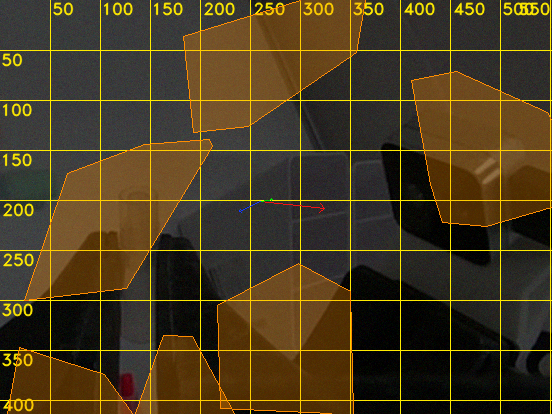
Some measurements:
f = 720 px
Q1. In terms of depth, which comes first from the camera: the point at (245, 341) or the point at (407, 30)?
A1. The point at (245, 341)

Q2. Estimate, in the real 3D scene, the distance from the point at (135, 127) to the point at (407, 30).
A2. 39.7 centimeters

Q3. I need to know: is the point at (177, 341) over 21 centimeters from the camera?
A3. No

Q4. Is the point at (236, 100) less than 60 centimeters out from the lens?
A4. No

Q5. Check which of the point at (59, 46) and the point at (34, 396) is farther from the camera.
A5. The point at (59, 46)

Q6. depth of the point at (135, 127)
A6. 65.0 centimeters

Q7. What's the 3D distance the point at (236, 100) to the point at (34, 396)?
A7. 74.7 centimeters

